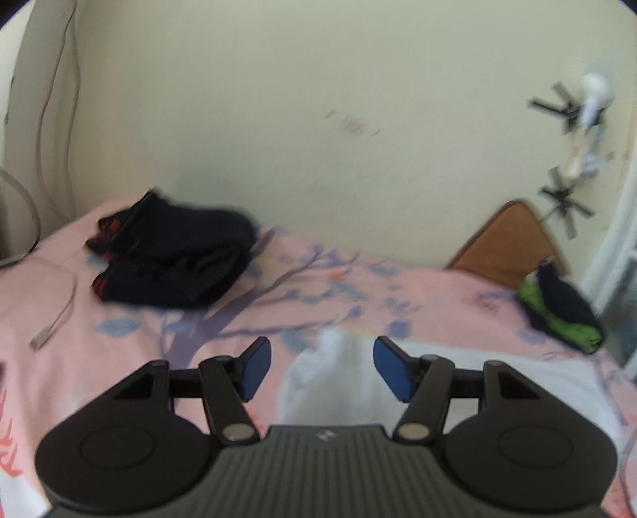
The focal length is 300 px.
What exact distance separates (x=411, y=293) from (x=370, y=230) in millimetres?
134

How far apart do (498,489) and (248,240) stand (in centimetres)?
29.5

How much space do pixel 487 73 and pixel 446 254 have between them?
1.180 ft

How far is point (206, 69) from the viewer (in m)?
0.360

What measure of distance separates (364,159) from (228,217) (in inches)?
9.39

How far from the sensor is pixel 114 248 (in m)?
0.289

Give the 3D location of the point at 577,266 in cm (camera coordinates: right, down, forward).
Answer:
(67.5, -1.8, 58.2)

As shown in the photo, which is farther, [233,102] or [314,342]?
[233,102]

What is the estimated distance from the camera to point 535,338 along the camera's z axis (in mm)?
401

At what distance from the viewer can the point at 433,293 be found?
469mm

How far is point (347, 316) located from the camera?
350 millimetres

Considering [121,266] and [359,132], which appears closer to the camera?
[121,266]

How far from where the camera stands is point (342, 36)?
35.1 cm

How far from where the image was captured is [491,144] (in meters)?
0.439

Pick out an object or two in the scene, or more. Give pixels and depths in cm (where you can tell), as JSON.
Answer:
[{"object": "white garment", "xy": [331, 383]}, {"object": "white cable", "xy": [56, 319]}, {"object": "pink tree-print bedsheet", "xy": [120, 359], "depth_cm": 19.2}]

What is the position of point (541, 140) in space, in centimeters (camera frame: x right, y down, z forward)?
(43.1, -26.4, 43.0)

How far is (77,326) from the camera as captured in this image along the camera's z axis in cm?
19.5

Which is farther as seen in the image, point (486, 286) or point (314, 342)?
point (486, 286)
